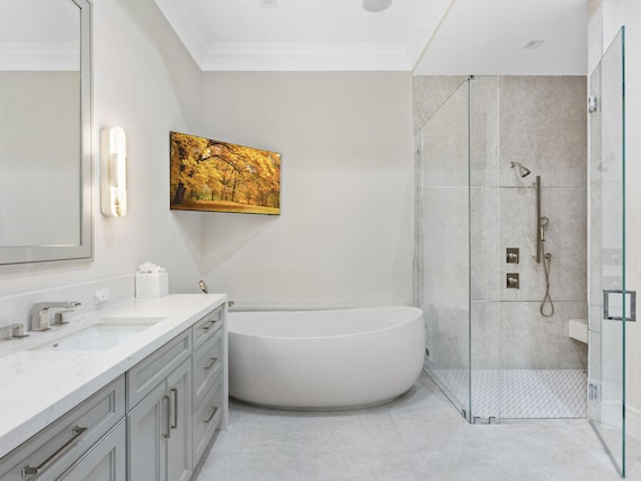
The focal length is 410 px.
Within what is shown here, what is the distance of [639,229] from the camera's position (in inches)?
91.4

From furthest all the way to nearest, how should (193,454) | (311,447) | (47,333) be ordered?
(311,447)
(193,454)
(47,333)

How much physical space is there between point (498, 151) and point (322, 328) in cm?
226

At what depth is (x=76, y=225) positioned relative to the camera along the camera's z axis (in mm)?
1820

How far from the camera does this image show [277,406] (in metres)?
2.74

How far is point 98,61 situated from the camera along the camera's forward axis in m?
2.00

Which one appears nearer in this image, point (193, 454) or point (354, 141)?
point (193, 454)

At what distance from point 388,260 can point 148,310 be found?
2368 millimetres

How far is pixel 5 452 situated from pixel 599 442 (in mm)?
2866

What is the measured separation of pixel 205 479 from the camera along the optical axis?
1.99 metres

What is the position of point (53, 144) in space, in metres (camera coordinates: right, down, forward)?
(-1.12, -0.40, 1.67)

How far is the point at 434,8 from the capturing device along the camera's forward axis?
9.91 feet

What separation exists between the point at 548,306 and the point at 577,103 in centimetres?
185

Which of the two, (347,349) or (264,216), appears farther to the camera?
(264,216)

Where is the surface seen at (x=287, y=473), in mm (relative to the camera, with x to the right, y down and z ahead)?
(-167, 1181, 2065)

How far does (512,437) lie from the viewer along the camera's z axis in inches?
97.2

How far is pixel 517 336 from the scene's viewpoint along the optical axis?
12.4 feet

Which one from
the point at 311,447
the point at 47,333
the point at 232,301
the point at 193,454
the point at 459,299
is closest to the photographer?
the point at 47,333

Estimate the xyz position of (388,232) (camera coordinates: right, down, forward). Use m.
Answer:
(0.63, -0.07, 3.83)

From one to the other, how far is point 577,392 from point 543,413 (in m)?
0.62

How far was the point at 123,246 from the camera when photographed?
226 centimetres

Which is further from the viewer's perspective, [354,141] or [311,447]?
[354,141]

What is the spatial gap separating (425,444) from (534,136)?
2863 mm
